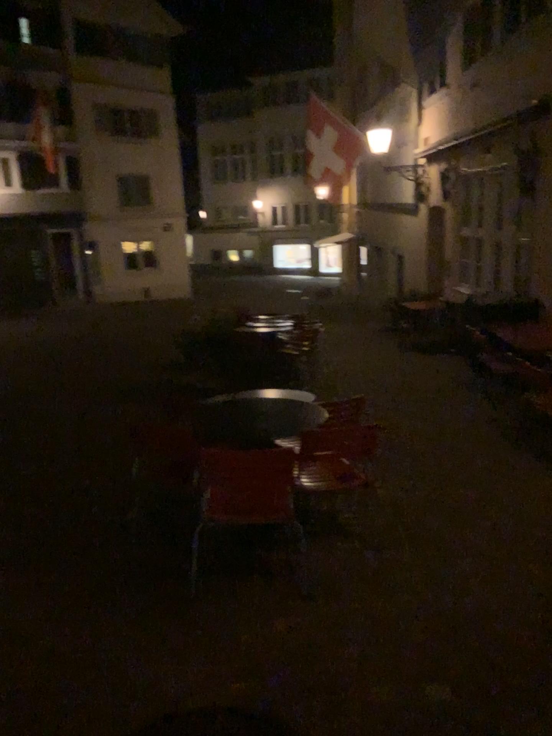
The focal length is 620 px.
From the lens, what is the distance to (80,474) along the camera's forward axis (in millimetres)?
4457

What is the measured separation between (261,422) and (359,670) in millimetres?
1243

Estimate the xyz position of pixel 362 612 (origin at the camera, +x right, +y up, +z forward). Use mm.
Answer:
(387, -1116, 2725)

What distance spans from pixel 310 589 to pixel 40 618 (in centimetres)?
122

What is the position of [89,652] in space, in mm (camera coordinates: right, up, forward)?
(-742, -1170, 2463)

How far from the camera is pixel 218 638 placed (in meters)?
2.55

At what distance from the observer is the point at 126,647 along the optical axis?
2494mm

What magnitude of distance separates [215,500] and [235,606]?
1.61 feet

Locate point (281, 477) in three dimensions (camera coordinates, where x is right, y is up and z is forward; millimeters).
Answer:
(34, -568, 2984)

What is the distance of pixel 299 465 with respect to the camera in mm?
3156

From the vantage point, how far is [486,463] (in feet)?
14.9

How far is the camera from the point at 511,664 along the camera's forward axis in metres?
2.36

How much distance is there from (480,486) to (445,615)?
158 centimetres

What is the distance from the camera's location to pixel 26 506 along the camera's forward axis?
3920 mm

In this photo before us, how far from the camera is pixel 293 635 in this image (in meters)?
2.56

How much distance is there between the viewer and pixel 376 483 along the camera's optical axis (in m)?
4.26
